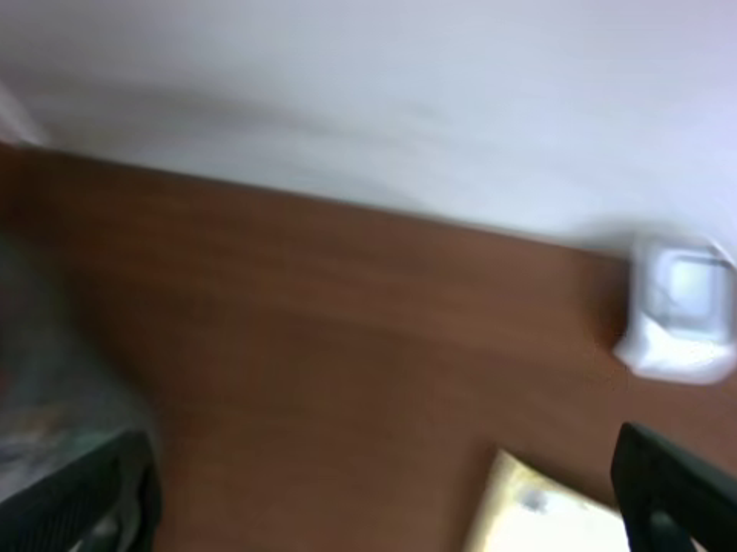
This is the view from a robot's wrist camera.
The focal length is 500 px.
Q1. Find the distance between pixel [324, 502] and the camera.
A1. about 18.9 in

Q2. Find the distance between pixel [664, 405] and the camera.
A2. about 20.0 in

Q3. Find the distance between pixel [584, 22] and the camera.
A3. about 13.8 in

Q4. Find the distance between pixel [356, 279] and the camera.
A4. about 23.0 in

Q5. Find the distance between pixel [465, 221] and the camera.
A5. about 24.1 in

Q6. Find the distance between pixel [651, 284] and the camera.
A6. about 19.0 in

